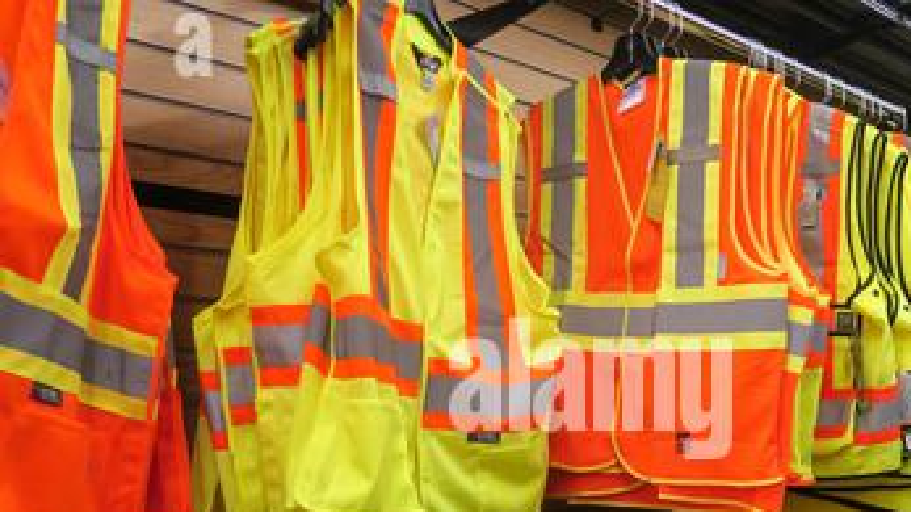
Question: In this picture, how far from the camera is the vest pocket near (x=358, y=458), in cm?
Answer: 194.7 centimetres.

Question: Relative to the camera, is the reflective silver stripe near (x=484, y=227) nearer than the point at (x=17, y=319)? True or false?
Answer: False.

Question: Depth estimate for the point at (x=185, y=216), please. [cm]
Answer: 239.5 centimetres.

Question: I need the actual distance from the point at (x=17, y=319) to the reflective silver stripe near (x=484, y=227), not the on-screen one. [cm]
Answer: 70.0 centimetres.

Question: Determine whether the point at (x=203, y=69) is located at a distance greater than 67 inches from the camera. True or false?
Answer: True.

